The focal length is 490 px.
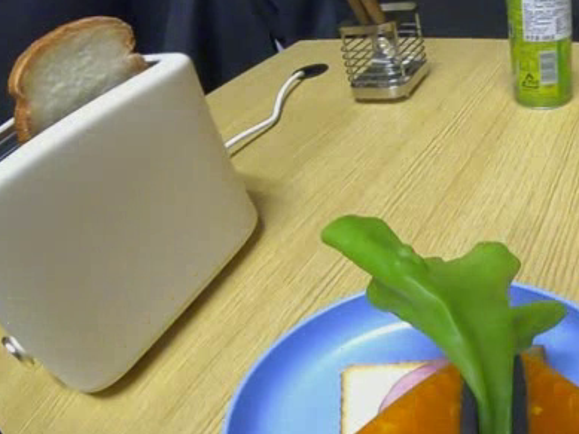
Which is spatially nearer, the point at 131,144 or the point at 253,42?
the point at 131,144

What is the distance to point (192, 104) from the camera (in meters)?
0.305

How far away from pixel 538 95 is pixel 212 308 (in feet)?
1.227

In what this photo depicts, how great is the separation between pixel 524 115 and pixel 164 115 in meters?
0.343

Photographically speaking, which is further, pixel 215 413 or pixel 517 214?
pixel 517 214

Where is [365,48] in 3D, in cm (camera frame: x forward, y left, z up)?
(52.0, -7.6, 21.7)

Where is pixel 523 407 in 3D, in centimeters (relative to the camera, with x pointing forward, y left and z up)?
(10.5, -5.3, -5.8)

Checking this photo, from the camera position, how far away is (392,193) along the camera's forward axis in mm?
387

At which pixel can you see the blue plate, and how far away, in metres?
(282, 421), 0.226 metres

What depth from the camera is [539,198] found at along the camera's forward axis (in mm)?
324

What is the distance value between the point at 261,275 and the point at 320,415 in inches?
5.73

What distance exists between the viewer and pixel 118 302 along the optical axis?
28.8 centimetres

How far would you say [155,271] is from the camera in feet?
1.006

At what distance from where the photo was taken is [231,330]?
0.317 metres

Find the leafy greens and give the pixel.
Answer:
(454,303)

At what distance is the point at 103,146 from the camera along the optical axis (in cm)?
26.0

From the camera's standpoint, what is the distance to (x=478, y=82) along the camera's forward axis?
1.694 ft

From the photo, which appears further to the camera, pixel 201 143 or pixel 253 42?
pixel 253 42

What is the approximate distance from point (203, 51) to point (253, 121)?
0.523 m
